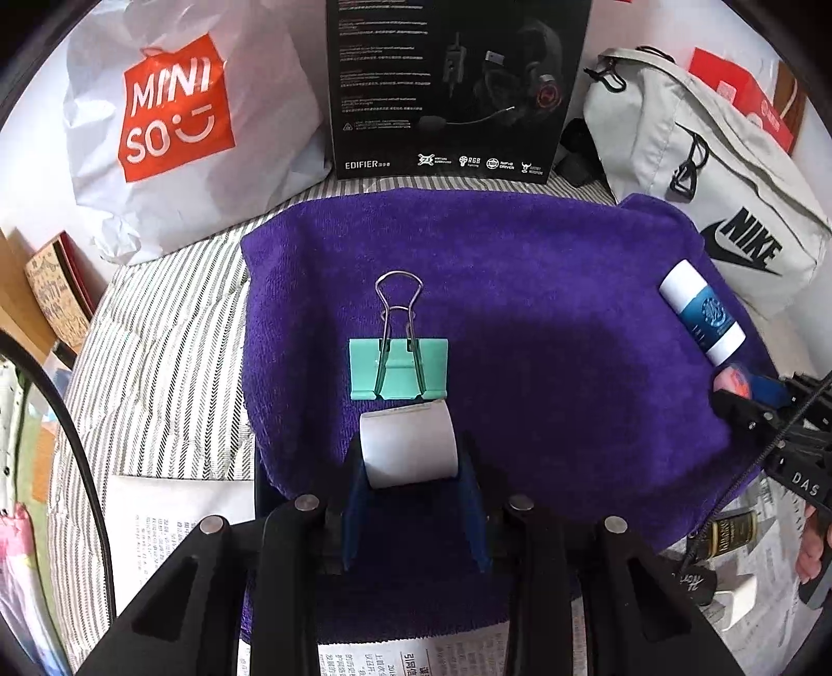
The depth of the purple towel is 14.6cm.
Between the white tape roll at x=408, y=444 and the black headset box, the nearer to the camera turns out to be the white tape roll.
The real-world width of the white tape roll at x=408, y=444 is close to 3.1cm.
